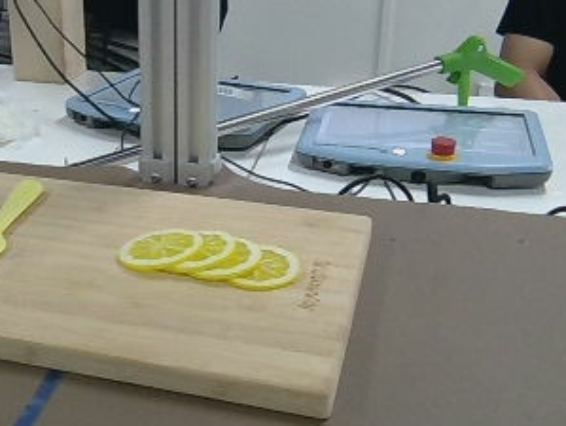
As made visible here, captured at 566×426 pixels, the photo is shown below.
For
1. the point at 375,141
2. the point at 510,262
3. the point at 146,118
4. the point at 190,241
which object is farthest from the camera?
the point at 375,141

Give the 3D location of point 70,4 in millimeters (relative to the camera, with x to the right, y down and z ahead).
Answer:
(-345, -341, 1397)

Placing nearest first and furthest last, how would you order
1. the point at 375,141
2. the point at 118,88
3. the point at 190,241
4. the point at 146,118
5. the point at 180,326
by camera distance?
the point at 180,326, the point at 190,241, the point at 146,118, the point at 375,141, the point at 118,88

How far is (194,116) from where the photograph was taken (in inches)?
28.44

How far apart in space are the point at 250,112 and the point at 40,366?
26.13 inches

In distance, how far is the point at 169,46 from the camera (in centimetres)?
70.1

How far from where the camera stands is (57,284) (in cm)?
56.0

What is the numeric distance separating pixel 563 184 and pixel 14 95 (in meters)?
0.801

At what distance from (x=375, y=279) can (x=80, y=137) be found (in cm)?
65.4

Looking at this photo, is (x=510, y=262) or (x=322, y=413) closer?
(x=322, y=413)

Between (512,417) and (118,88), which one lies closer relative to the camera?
(512,417)

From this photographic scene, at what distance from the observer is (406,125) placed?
1.162 meters

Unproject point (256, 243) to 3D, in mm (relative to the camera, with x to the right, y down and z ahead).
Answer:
(-19, 22, 629)

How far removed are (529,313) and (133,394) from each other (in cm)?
26.9

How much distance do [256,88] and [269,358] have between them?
842 millimetres

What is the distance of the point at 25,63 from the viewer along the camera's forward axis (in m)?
1.395

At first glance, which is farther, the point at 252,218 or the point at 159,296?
the point at 252,218

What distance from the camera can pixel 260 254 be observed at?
596 millimetres

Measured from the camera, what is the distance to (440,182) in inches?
41.14

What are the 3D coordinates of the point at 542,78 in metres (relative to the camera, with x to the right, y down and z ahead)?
(0.474, -0.249, 1.687)

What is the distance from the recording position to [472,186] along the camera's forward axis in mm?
1045

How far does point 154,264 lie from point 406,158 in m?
0.537

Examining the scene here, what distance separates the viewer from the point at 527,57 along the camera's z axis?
5.468 ft
